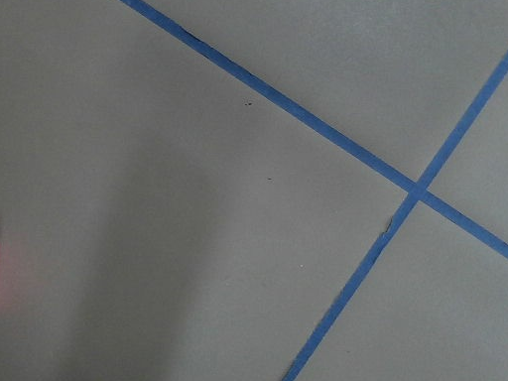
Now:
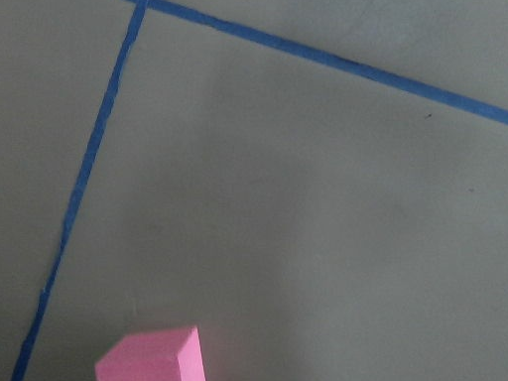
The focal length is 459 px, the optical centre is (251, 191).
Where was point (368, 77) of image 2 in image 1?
[204, 55]
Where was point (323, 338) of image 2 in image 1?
[109, 278]
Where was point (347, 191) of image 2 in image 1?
[162, 153]
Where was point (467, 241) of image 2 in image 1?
[254, 221]
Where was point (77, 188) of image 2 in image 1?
out of view
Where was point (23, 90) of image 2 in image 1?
out of view
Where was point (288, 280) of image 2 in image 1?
[90, 219]
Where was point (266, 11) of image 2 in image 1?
out of view
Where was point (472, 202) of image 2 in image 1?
[266, 189]
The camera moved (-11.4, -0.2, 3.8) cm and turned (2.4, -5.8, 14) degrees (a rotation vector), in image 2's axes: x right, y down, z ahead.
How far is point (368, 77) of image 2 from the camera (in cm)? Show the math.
In image 1: (204, 55)
Lens distortion: small
Corrected for the turn = (204, 55) rotated by (-2.4, 5.8, -14) degrees = (222, 86)
Shift in x = 222 - 368 = -146 px
Pixels from centre = 222 - 251 = -29 px
Depth = (focal length * move right - pixels from centre * move ahead) / shift = (459 * (-11.4) - (-29) * 3.8) / (-146) = (-5232.6 - (-110.2)) / (-146) = -5122.4 / (-146) = 35.1 cm
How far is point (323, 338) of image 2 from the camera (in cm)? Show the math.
In image 1: (109, 278)
Lens distortion: small
Corrected for the turn = (109, 278) rotated by (-2.4, 5.8, -14) degrees = (184, 322)
Shift in x = 184 - 323 = -139 px
Pixels from centre = 184 - 251 = -67 px
Depth = (focal length * move right - pixels from centre * move ahead) / shift = (459 * (-11.4) - (-67) * 3.8) / (-139) = (-5232.6 - (-254.6)) / (-139) = -4978 / (-139) = 35.8 cm
